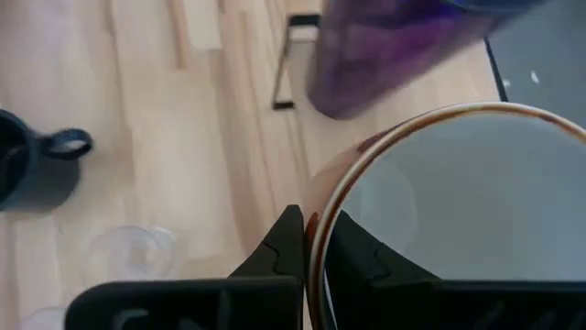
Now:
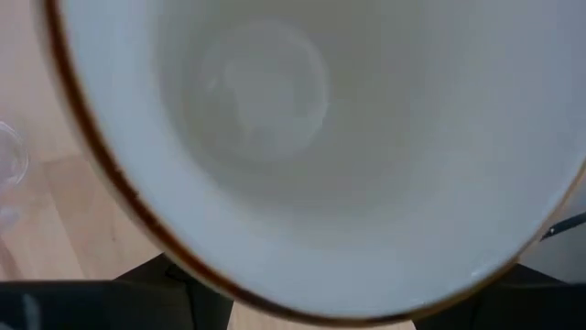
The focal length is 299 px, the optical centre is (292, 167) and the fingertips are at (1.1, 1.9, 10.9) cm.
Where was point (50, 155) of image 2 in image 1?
[197, 255]
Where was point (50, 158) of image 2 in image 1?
[197, 257]
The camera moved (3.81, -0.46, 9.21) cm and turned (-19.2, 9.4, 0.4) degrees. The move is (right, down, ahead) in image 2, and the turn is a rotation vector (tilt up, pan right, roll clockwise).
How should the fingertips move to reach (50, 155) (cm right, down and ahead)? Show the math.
Match in image 1: (197, 255)
Lens distortion: small
With the camera's turn undone = (197, 255) rotated by (19.2, -9.4, -0.4) degrees = (145, 155)
Parallax in x = 145 − 50 = 95 px
Pixels from centre = 145 − 292 = -147 px
Depth = (focal length × move right − pixels from centre × move ahead) ÷ parallax = (299 × 3.81 − (-147) × 9.21) ÷ 95 = (1139.19 − (-1353.87)) ÷ 95 = 2493.06 ÷ 95 = 26.2 cm
Right of the camera ≈ -21.5 cm
Down from the camera ≈ -1.1 cm
Offset = (right, down, depth) − fingertips = (-21.5, -1.1, 26.2) − (1.1, 1.9, 10.9) = (-22.6, -3.0, 15.3) cm
Between the fingers? no
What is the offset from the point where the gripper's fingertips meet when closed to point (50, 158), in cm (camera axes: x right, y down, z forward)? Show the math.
Match in image 1: (197, 257)
Lens distortion: small
With the camera's turn undone = (197, 257) rotated by (19.2, -9.4, -0.4) degrees = (145, 157)
Parallax in x = 145 − 50 = 95 px
Pixels from centre = 145 − 292 = -147 px
Depth = (focal length × move right − pixels from centre × move ahead) ÷ parallax = (299 × 3.81 − (-147) × 9.21) ÷ 95 = (1139.19 − (-1353.87)) ÷ 95 = 2493.06 ÷ 95 = 26.2 cm
Right of the camera ≈ -21.5 cm
Down from the camera ≈ -0.8 cm
Offset = (right, down, depth) − fingertips = (-21.5, -0.8, 26.2) − (1.1, 1.9, 10.9) = (-22.6, -2.7, 15.3) cm
Between the fingers? no
